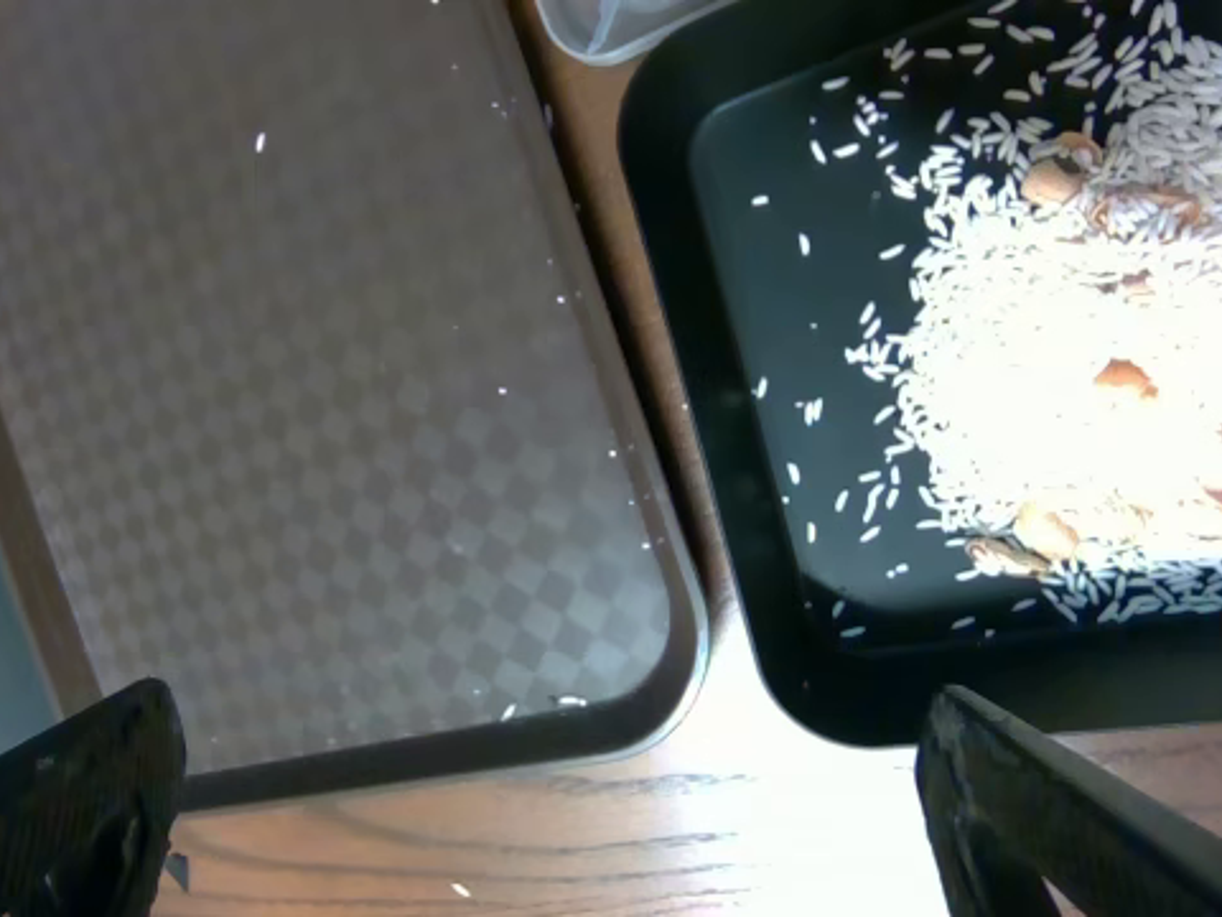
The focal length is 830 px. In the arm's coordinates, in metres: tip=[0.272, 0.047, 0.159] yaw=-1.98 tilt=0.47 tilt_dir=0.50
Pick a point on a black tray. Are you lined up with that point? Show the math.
Black tray: at (726, 92)
Going straight down, the gripper lands at: (737, 510)
Gap right in the image ≈ -0.009 m
Gap up in the image ≈ 0.116 m
Image right, in the arm's axes = (cos(yaw), sin(yaw)) = (cos(-1.98), sin(-1.98)) = (-0.398, -0.917)
Image up, in the arm's axes = (-sin(yaw), cos(yaw)) = (0.917, -0.398)
Move = gap right · image right + gap up · image up = -0.009 · (-0.398, -0.917) + 0.116 · (0.917, -0.398) = (0.110, -0.038) m
New position = tip + move = (0.272, 0.047) + (0.110, -0.038) = (0.382, 0.009) m
Distance to move = √(0.110² + (-0.038)²) = 0.116 m
Lined up (within 0.02 m)? 0.116 ≥ 0.02, so no
